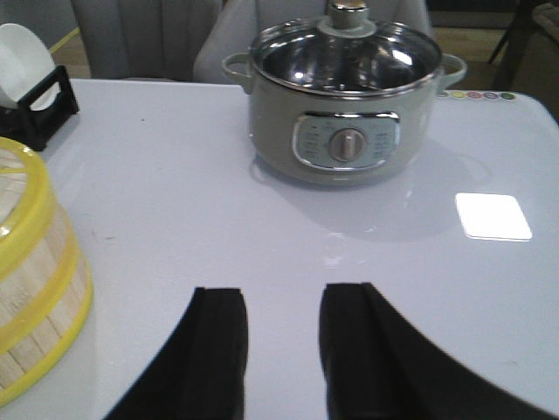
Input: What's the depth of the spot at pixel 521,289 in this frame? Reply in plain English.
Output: 44.2 cm or so.
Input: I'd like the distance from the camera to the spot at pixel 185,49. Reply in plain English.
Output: Its depth is about 130.9 cm.
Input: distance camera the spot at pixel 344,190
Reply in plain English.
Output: Approximately 56.0 cm.
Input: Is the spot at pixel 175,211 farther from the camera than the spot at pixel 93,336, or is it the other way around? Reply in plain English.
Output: The spot at pixel 175,211 is further away.
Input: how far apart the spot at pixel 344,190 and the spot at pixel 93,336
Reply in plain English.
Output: Estimated: 33.3 cm.
